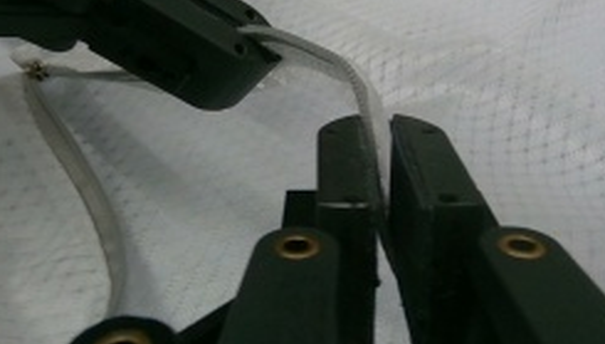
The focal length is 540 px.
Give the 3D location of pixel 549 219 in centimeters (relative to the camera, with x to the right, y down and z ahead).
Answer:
(7.5, 1.4, 16.1)

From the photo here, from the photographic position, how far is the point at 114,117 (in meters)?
0.203

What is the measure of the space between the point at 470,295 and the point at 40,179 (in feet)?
0.526

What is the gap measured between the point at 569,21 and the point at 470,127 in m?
0.074

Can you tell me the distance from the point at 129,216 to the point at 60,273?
2.5cm

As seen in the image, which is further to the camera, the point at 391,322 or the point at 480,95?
the point at 480,95

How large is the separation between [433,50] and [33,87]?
0.520 feet

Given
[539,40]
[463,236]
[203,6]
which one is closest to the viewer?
[463,236]

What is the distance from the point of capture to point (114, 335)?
61 mm

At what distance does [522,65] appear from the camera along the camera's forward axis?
0.651ft

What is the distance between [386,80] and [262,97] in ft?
0.155

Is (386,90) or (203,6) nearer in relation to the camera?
(203,6)

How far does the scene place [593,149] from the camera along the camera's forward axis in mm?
174

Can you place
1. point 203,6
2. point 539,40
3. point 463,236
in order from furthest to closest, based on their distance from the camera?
point 539,40 > point 203,6 > point 463,236

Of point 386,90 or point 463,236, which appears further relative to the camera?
point 386,90

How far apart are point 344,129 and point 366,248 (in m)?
0.029

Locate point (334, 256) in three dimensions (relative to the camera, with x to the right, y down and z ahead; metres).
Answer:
(0.004, 0.010, 0.069)

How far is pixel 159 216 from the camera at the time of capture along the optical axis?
176 mm

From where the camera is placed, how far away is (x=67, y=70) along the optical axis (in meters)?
0.219

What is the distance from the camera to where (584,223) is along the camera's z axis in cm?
15.9

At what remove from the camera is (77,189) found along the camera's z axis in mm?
185

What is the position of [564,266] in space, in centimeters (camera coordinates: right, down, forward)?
(3.2, 1.2, 6.5)

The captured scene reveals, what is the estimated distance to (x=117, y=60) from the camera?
12.7cm
